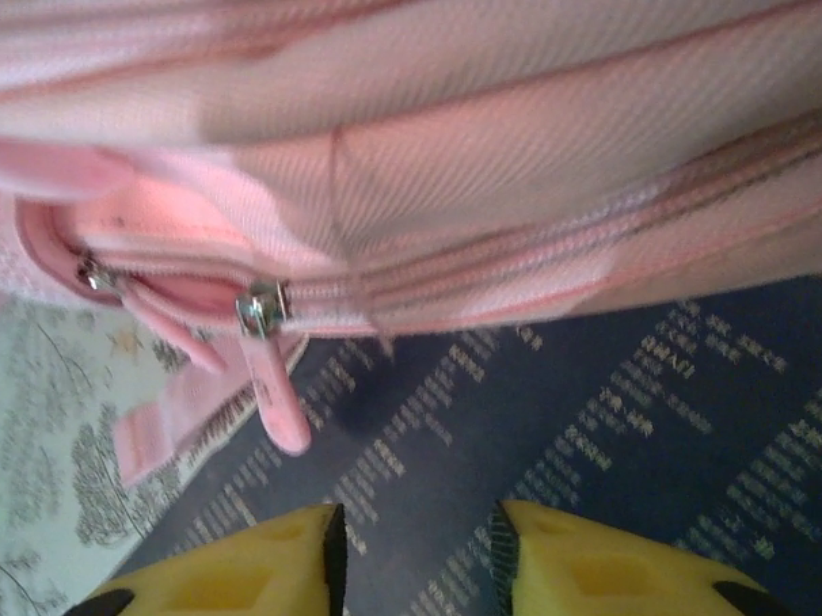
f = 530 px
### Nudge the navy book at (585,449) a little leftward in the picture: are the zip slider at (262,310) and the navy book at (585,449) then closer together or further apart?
Closer together.

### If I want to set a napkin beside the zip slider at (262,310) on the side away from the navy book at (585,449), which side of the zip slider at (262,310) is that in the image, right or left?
Left.

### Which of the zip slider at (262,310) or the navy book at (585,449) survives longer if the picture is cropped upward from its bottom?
The zip slider.

